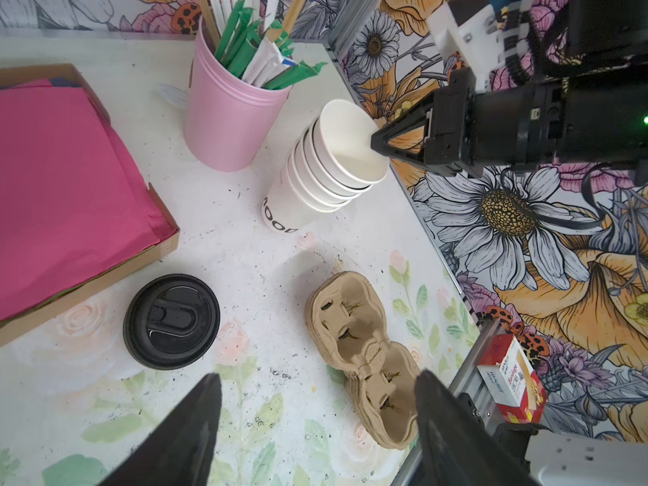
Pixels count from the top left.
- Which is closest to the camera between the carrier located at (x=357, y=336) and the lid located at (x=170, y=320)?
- Pretty sure it's the lid.
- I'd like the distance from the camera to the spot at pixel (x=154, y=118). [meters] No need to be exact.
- About 0.37 m from the camera.
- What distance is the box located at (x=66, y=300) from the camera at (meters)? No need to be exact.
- Approximately 0.24 m.
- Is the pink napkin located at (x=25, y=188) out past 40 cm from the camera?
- No.
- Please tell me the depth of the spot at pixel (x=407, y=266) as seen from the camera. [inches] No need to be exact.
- It's roughly 21 in from the lens.
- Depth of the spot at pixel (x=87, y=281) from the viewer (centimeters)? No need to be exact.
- Roughly 24 cm from the viewpoint.
